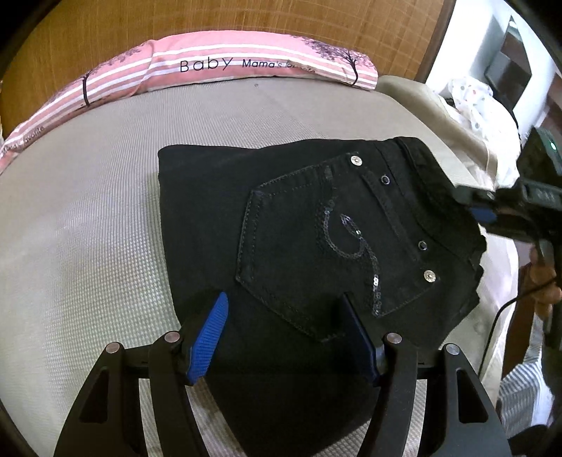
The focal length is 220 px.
Distance, the spot at pixel (x=421, y=250) to the folded pants at (x=299, y=218)? No need to be exact. Reply in plain English. Roughly 104 millimetres in a straight line.
Distance, the spot at pixel (x=229, y=303) to the spot at pixel (x=374, y=329)? No need to be exact. Reply in plain English. Roughly 79 millimetres in a straight line.
Distance, the spot at pixel (x=131, y=149) to the spot at pixel (x=265, y=369)? No need to be exact. Reply in plain English. Roughly 263 millimetres in a straight line.
Distance, the spot at pixel (x=128, y=219) to the spot at pixel (x=393, y=98)? No need to be exact. Reply in plain English. Roughly 745 millimetres in a straight line.
So which is further, the spot at pixel (x=229, y=303) or the spot at pixel (x=421, y=250)? Reply in plain English. The spot at pixel (x=421, y=250) lies farther out.
What's the distance to the spot at pixel (x=374, y=329) from the camera position? No need to be exact. Reply in plain English. It's about 79 millimetres away.
